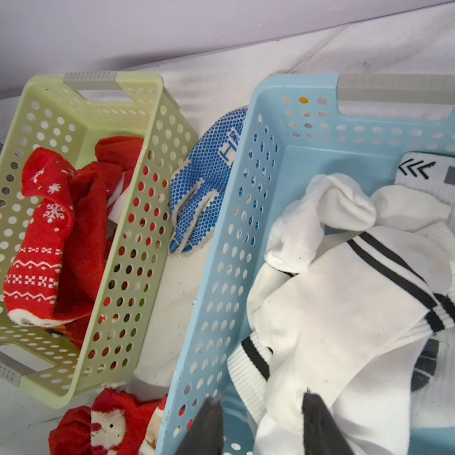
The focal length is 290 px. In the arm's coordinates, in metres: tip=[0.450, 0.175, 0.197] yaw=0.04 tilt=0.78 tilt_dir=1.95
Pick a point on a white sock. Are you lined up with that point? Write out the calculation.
White sock: pixel (334, 204)
Going straight down, the gripper lands at: (309, 371)
Error right in the image ≈ 0.021 m
Error up in the image ≈ 0.118 m
Image right, in the arm's axes = (cos(yaw), sin(yaw)) = (cos(0.04), sin(0.04)) = (0.999, 0.040)
Image up, in the arm's axes = (-sin(yaw), cos(yaw)) = (-0.040, 0.999)
Move = error right × image right + error up × image up = 0.021 × (0.999, 0.040) + 0.118 × (-0.040, 0.999) = (0.016, 0.119) m
Goal = tip + move = (0.450, 0.175) + (0.016, 0.119) = (0.466, 0.294) m
Length of the move = √(0.016² + 0.119²) = 0.120 m
Lined up (within 0.02 m)? 0.120 ≥ 0.02, so no
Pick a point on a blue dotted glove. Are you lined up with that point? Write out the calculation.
Blue dotted glove: pixel (200, 179)
Going straight down, the gripper lands at: (309, 371)
Error right in the image ≈ -0.125 m
Error up in the image ≈ 0.176 m
Image right, in the arm's axes = (cos(yaw), sin(yaw)) = (cos(0.04), sin(0.04)) = (0.999, 0.040)
Image up, in the arm's axes = (-sin(yaw), cos(yaw)) = (-0.040, 0.999)
Move = error right × image right + error up × image up = -0.125 × (0.999, 0.040) + 0.176 × (-0.040, 0.999) = (-0.132, 0.171) m
Goal = tip + move = (0.450, 0.175) + (-0.132, 0.171) = (0.318, 0.346) m
Length of the move = √((-0.132)² + 0.171²) = 0.216 m
Lined up (within 0.02 m)? 0.216 ≥ 0.02, so no
